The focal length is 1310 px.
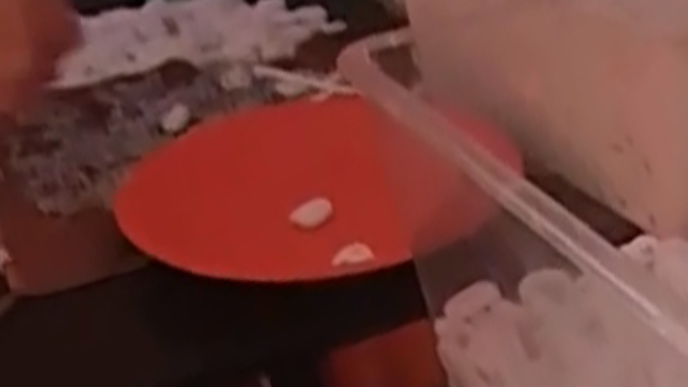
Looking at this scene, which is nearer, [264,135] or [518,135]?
[518,135]

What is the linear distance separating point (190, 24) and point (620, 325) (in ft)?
2.04

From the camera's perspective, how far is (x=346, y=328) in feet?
1.95

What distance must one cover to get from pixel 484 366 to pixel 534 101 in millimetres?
185

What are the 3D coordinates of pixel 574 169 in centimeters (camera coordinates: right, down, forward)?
(11.7, -1.2, 65.9)

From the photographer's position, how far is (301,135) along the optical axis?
861mm

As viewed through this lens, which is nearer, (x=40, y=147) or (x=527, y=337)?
(x=527, y=337)

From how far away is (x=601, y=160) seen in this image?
65.6 centimetres

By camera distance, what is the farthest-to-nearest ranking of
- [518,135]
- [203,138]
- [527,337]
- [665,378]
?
[203,138], [518,135], [527,337], [665,378]

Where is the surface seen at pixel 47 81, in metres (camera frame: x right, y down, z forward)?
(-0.181, -0.069, 0.818)

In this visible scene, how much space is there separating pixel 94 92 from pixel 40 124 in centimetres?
6.2

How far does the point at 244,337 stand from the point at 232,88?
0.32 metres

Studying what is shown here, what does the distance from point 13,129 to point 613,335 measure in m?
0.46

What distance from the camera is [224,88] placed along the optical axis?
866mm

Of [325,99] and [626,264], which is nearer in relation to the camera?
[626,264]

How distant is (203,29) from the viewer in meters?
1.06

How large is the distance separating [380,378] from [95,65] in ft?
1.32

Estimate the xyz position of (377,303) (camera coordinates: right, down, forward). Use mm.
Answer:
(15, 50, 591)

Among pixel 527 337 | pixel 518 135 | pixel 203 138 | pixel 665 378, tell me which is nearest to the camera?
pixel 665 378

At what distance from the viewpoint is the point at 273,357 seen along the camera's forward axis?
594 mm

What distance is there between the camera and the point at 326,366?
606 mm

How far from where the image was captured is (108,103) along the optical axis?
85.5 centimetres

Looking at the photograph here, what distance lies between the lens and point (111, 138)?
0.85 meters
